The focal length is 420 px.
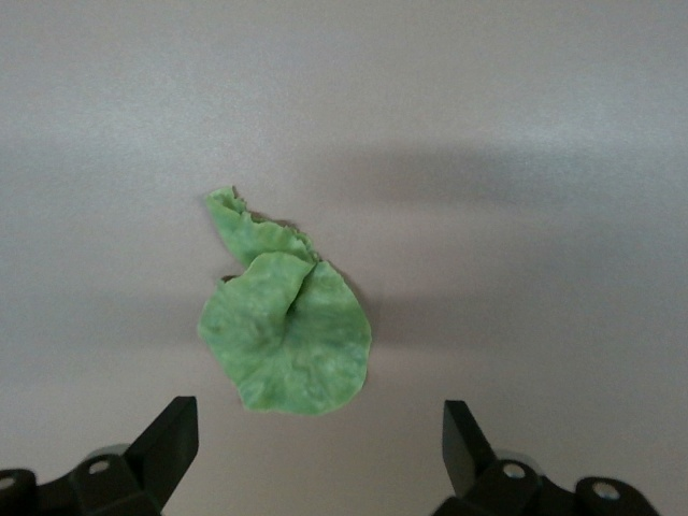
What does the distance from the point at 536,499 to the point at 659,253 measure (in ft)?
0.737

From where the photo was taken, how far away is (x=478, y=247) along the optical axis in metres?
0.251

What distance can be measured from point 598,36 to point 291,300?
223 mm

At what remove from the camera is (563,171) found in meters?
0.241

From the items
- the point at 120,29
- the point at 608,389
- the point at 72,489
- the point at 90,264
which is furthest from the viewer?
the point at 608,389

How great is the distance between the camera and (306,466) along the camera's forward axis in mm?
286

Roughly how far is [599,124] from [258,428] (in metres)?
0.281

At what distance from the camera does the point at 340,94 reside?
22.7 cm

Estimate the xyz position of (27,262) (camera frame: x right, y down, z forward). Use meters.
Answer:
(-0.191, 0.000, 0.246)

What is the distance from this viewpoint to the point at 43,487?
103mm

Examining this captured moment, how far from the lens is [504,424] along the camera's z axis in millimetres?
282

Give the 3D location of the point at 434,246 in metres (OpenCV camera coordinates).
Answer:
(0.052, -0.010, 0.250)

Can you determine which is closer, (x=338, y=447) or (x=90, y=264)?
(x=90, y=264)

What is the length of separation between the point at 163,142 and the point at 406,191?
0.140 m

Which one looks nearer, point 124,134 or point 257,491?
point 124,134

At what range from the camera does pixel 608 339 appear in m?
0.268

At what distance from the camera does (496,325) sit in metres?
0.264

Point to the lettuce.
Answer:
(288, 333)
